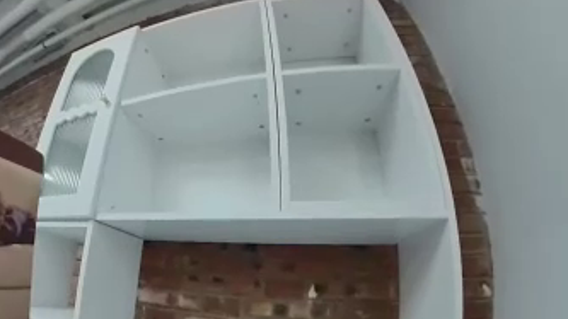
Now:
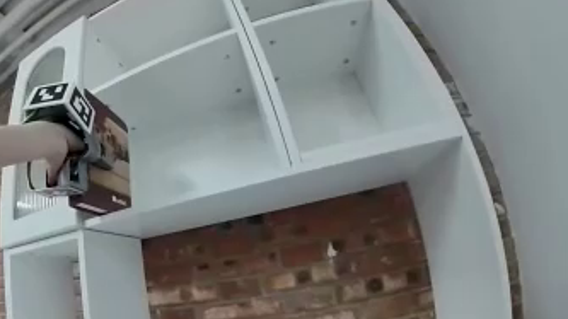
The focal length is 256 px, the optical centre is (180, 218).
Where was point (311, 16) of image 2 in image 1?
[339, 74]
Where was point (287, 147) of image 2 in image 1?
[281, 194]
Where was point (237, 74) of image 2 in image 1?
[262, 113]
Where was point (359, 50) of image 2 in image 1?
[381, 112]
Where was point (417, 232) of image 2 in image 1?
[396, 295]
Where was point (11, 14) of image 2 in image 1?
[74, 0]
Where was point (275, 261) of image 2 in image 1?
[259, 289]
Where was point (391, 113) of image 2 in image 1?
[396, 179]
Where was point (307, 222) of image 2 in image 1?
[297, 261]
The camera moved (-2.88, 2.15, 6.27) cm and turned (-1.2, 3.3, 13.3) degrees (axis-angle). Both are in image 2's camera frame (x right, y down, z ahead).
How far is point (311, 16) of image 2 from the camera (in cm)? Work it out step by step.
Same point in image 1: (339, 74)
Lens distortion: too large to triangulate
Estimated depth ≈ 39.6 cm
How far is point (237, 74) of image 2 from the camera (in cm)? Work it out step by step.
Same point in image 1: (262, 113)
Lens distortion: too large to triangulate
Estimated depth ≈ 55.6 cm
